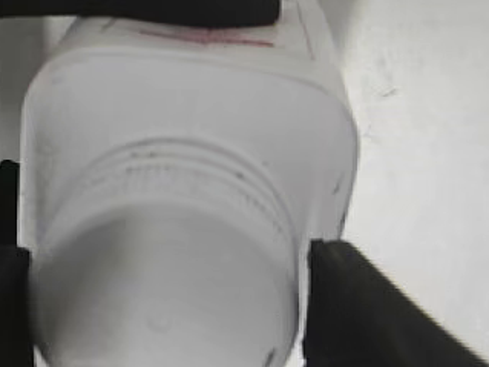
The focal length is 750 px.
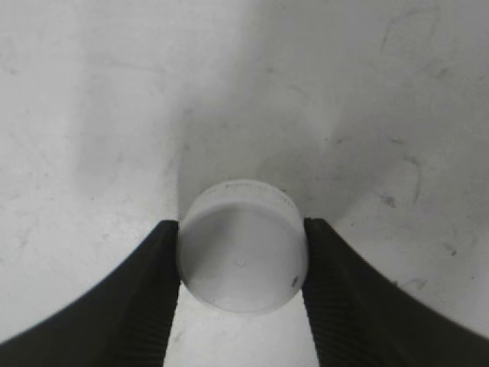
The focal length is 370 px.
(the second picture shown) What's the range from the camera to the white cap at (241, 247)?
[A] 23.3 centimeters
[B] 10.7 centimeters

[B]

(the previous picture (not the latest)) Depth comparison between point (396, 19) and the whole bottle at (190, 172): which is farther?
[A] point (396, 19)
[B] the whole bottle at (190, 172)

[A]

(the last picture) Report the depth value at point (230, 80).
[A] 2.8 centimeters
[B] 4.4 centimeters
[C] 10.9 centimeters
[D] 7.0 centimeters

[C]

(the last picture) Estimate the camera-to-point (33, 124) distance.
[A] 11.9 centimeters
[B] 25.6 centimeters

[A]

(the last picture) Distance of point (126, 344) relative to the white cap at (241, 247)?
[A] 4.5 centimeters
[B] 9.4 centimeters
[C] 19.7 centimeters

[A]

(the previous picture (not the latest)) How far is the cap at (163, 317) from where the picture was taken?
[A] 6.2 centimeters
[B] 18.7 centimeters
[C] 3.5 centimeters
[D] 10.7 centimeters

[D]

